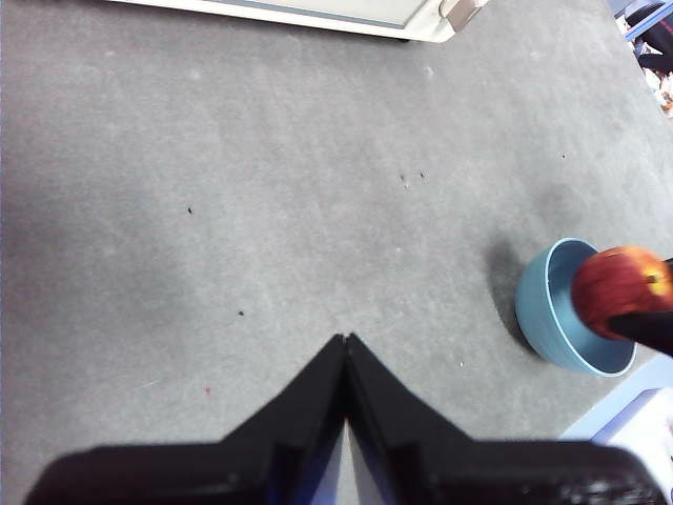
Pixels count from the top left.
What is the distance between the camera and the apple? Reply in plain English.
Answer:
Close to 373 mm.
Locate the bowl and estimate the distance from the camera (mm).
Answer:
(547, 311), 378 mm
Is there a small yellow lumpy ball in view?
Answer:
No
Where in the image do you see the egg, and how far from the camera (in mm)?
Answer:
I can't tell, because I don't see any egg.
